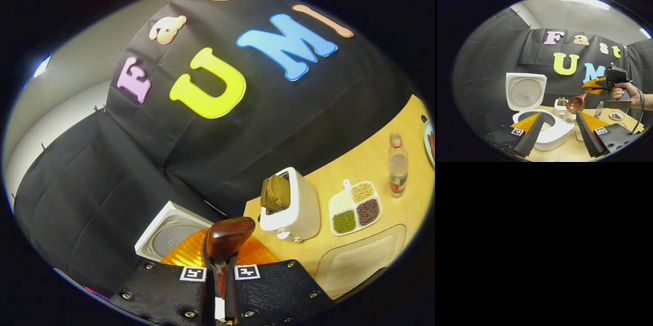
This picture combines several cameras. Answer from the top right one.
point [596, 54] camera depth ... 80.5 centimetres
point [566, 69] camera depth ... 92.1 centimetres
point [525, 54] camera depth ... 103.0 centimetres
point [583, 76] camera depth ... 88.2 centimetres
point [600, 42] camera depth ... 76.0 centimetres
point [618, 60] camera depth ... 68.6 centimetres
